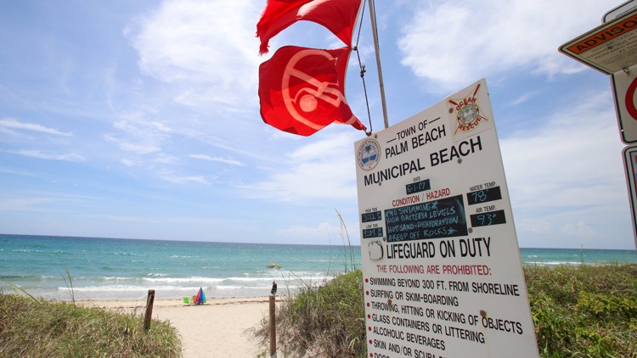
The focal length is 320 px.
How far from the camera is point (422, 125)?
2256 millimetres

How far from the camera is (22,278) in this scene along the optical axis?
21.1m

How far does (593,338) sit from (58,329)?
7.60 m

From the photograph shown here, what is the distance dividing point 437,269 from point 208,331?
7.60 metres

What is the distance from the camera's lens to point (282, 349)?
5.52 meters

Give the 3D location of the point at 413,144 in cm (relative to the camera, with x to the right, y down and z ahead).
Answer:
(67, -24, 230)

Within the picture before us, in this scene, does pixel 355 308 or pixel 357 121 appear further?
pixel 355 308

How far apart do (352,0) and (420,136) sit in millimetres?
1798

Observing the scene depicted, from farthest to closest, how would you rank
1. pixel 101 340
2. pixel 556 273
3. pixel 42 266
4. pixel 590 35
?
pixel 42 266, pixel 556 273, pixel 101 340, pixel 590 35

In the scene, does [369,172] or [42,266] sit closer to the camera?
[369,172]

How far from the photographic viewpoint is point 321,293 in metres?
6.10

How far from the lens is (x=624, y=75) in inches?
71.4

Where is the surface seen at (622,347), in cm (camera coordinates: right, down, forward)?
(337, 186, 358)

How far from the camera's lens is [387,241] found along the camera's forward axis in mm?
2412

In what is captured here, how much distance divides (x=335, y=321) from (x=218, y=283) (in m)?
19.7

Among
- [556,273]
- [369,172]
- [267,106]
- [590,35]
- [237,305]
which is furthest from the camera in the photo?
[237,305]

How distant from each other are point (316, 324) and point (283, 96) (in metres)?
3.86

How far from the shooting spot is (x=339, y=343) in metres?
4.79

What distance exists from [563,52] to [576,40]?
9 centimetres

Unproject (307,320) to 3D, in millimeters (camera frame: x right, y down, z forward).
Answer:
(-200, 2467, 5641)

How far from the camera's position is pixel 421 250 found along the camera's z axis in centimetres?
213

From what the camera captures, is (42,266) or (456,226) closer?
(456,226)

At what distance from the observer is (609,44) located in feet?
5.51
